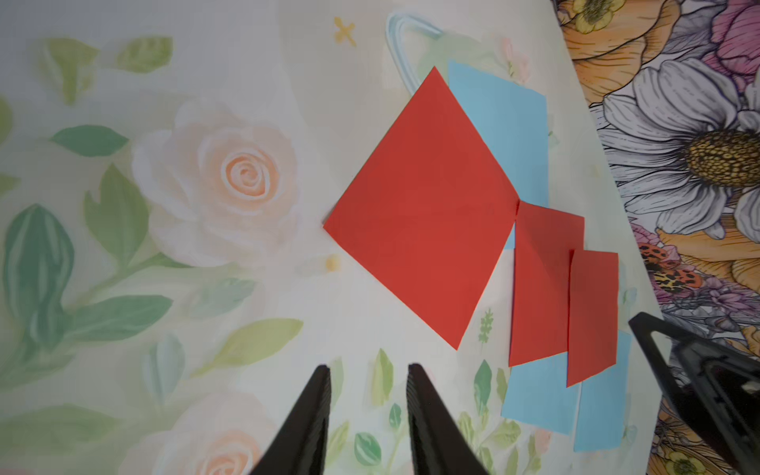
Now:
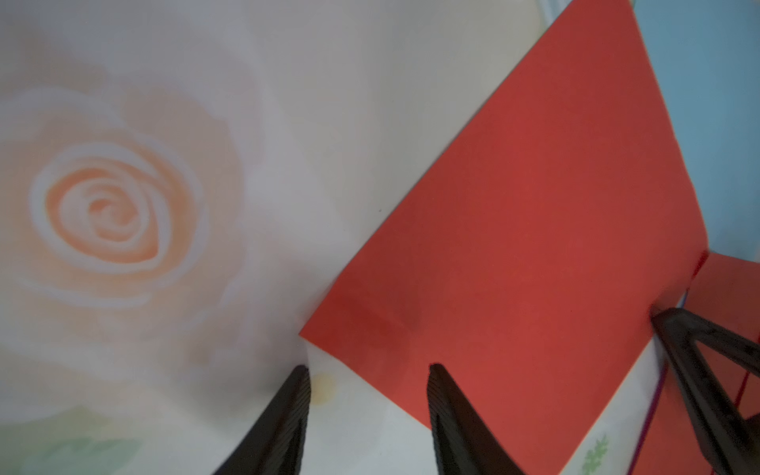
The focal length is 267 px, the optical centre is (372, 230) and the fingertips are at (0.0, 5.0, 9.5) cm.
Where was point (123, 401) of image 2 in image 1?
[250, 260]
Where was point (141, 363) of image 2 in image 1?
[258, 242]
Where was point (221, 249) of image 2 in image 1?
[289, 191]
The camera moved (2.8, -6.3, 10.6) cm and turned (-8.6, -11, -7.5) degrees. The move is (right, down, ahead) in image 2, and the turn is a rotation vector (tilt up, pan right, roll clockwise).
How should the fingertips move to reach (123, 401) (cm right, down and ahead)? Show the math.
Match in image 1: (250, 260)
Lens distortion: small
With the camera's turn undone = (250, 260) rotated by (8.6, 11, 7.5) degrees = (308, 207)
Shift in y = 207 - 401 = -194 px
Pixels from centre = 207 - 230 = -23 px
Depth = (focal length * move down - pixels from centre * move ahead) / shift = (267 * (-6.3) - (-23) * 10.6) / (-194) = (-1682.1 - (-243.8)) / (-194) = -1438.3 / (-194) = 7.4 cm
Right of the camera: about -6.9 cm
Down from the camera: about 4.5 cm
From the fingertips = (right, down, depth) - fingertips = (-6.9, 4.5, 7.4) - (0.0, 5.0, 9.5) = (-6.9, -0.5, -2.1) cm
Would closing now pinch that exact spot? no
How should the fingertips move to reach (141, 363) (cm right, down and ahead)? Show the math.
Match in image 1: (258, 242)
Lens distortion: small
With the camera's turn undone = (258, 242) rotated by (8.6, 11, 7.5) degrees = (316, 191)
Shift in x = 316 - 141 = 175 px
Pixels from centre = 316 - 372 = -56 px
Depth = (focal length * move right - pixels from centre * move ahead) / shift = (267 * 2.8 - (-56) * 10.6) / 175 = (747.6 - (-593.6)) / 175 = 1341.2 / 175 = 7.7 cm
Right of the camera: about -6.6 cm
Down from the camera: about 3.6 cm
From the fingertips = (right, down, depth) - fingertips = (-6.6, 3.6, 7.7) - (0.0, 5.0, 9.5) = (-6.6, -1.4, -1.8) cm
Would closing now pinch that exact spot? no
